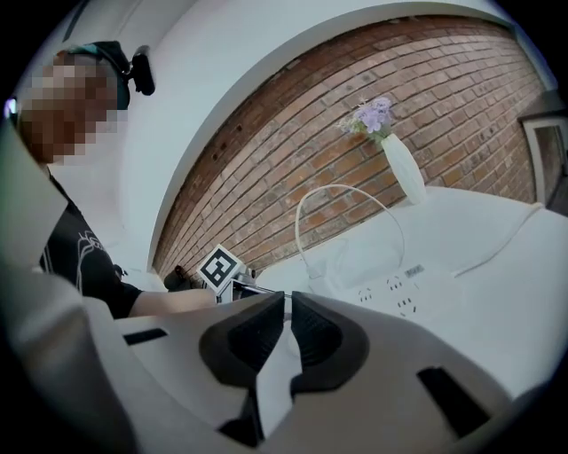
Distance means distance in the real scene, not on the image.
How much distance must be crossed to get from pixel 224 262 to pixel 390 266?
11.98 inches

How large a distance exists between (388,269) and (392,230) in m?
0.147

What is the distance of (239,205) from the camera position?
0.640m

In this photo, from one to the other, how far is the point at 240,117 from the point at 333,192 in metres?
0.537

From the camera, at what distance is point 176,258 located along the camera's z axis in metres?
1.105

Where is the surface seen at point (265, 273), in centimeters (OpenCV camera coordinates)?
(-9.5, 22.5, 62.3)

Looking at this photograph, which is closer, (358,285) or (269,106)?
(358,285)

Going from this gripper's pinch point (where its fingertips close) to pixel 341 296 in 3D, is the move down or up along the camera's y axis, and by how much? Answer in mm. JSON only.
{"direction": "down", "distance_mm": 83}

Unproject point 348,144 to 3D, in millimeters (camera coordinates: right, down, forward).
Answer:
(222, -294, 406)

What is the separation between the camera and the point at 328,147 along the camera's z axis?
0.433 m

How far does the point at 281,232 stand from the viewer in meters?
0.602

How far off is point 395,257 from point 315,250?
0.319m

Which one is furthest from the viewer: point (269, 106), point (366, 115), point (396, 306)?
point (269, 106)

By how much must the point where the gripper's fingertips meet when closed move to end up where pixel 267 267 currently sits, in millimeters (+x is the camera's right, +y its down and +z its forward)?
(-88, 163, 588)

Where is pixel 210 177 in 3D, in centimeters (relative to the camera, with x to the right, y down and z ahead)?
(-40.8, -26.9, 65.5)

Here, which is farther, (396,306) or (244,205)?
(244,205)

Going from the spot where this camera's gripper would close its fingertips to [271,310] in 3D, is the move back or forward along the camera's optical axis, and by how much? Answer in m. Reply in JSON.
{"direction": "back", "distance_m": 0.019}

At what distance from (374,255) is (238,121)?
73.7 centimetres

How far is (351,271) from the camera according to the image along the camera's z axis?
28.2cm

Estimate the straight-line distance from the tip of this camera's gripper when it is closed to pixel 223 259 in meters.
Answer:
0.146

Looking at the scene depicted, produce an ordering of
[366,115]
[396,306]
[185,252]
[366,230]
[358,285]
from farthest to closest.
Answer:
[185,252] → [366,230] → [366,115] → [358,285] → [396,306]

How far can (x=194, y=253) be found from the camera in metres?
0.923

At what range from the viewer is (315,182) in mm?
488

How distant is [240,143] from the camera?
54.1 centimetres

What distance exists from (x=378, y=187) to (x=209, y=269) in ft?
1.796

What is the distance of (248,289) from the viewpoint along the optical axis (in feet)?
0.660

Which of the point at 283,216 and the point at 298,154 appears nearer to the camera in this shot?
the point at 298,154
